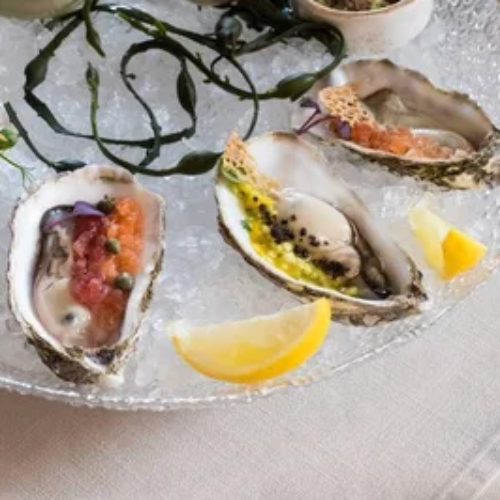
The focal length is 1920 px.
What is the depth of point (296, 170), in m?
0.842
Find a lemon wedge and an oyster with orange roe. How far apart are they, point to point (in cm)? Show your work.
Lemon wedge: pixel (254, 343), depth ≈ 76.3 cm
Oyster with orange roe: pixel (85, 269), depth ≈ 80.5 cm
Offset across the image ≈ 7.2 cm
Depth offset = 80.5 − 76.3 = 4.2 cm
Total distance = √(offset across the image² + depth offset²) = √(7.2² + 4.2²) = 8.3 cm
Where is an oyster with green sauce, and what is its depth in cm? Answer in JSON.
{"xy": [311, 232], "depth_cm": 82.0}
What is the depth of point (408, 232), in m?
0.827
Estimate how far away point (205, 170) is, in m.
0.835
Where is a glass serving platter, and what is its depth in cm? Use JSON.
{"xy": [190, 205], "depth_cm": 84.5}
